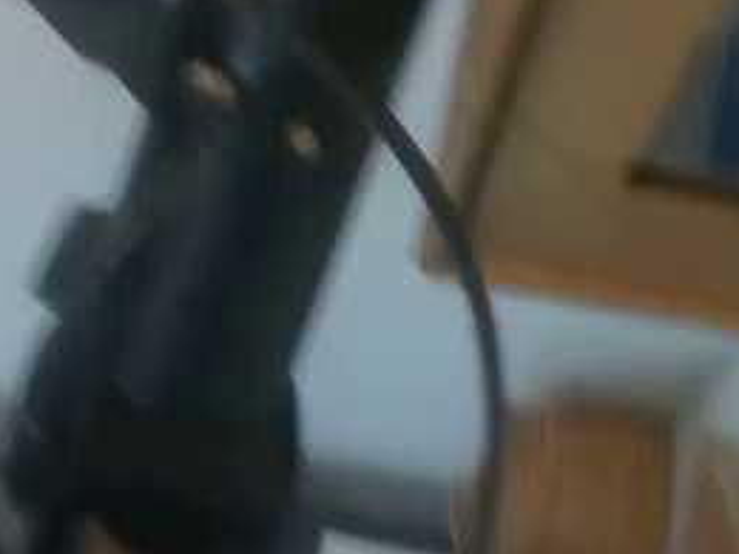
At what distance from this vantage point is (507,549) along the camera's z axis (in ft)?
4.694

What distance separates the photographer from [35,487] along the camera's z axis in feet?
1.369

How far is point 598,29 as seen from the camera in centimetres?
28.5

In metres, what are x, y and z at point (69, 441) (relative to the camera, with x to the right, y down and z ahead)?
(-0.071, 0.039, 0.409)

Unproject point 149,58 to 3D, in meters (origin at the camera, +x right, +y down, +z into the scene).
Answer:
(-0.049, -0.049, 0.387)

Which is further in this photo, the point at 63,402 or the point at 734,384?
the point at 734,384

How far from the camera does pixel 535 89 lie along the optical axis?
306mm

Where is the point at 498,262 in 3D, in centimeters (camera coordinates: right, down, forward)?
(2.8, -0.3, 37.2)

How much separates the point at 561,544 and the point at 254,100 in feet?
3.642

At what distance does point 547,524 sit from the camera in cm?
142.9

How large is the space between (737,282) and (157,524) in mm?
146

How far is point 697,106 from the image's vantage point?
0.999ft

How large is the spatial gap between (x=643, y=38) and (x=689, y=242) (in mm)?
74

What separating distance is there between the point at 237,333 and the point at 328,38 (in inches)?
3.13

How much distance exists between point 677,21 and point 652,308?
10.7cm

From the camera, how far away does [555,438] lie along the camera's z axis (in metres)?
1.456

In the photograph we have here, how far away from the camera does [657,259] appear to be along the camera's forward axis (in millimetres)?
359

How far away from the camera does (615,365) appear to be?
1.411 metres
